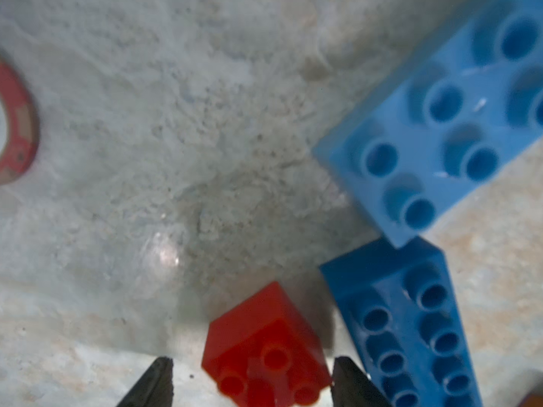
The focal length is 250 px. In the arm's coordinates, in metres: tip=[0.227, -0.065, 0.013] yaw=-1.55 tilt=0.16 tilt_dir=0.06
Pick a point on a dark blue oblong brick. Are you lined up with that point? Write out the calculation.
Dark blue oblong brick: at (411, 343)
Going straight down, the gripper lands at: (252, 365)
Gap right in the image ≈ 0.049 m
Gap up in the image ≈ 0.019 m
Image right, in the arm's axes = (cos(yaw), sin(yaw)) = (cos(-1.55), sin(-1.55)) = (0.021, -1.000)
Image up, in the arm's axes = (-sin(yaw), cos(yaw)) = (1.000, 0.021)
Move = gap right × image right + gap up × image up = 0.049 × (0.021, -1.000) + 0.019 × (1.000, 0.021) = (0.020, -0.049) m
Goal = tip + move = (0.227, -0.065) + (0.020, -0.049) = (0.247, -0.114) m
Length of the move = √(0.020² + (-0.049)²) = 0.053 m
Lined up (within 0.02 m)? 0.053 ≥ 0.02, so no
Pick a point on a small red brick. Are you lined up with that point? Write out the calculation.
Small red brick: at (259, 343)
Going straight down, the gripper lands at: (252, 365)
Gap right in the image ≈ 0.002 m
Gap up in the image ≈ 0.020 m
Image right, in the arm's axes = (cos(yaw), sin(yaw)) = (cos(-1.55), sin(-1.55)) = (0.021, -1.000)
Image up, in the arm's axes = (-sin(yaw), cos(yaw)) = (1.000, 0.021)
Move = gap right × image right + gap up × image up = 0.002 × (0.021, -1.000) + 0.020 × (1.000, 0.021) = (0.020, -0.002) m
Goal = tip + move = (0.227, -0.065) + (0.020, -0.002) = (0.247, -0.067) m
Length of the move = √(0.020² + (-0.002)²) = 0.02010 m
Lined up (within 0.02 m)? 0.02010 ≥ 0.02, so no
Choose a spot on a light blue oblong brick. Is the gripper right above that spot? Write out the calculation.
Light blue oblong brick: at (463, 120)
Going straight down, the gripper lands at: (252, 365)
Gap right in the image ≈ 0.049 m
Gap up in the image ≈ 0.080 m
Image right, in the arm's axes = (cos(yaw), sin(yaw)) = (cos(-1.55), sin(-1.55)) = (0.021, -1.000)
Image up, in the arm's axes = (-sin(yaw), cos(yaw)) = (1.000, 0.021)
Move = gap right × image right + gap up × image up = 0.049 × (0.021, -1.000) + 0.080 × (1.000, 0.021) = (0.081, -0.047) m
Goal = tip + move = (0.227, -0.065) + (0.081, -0.047) = (0.308, -0.112) m
Length of the move = √(0.081² + (-0.047)²) = 0.094 m
Lined up (within 0.02 m)? 0.094 ≥ 0.02, so no
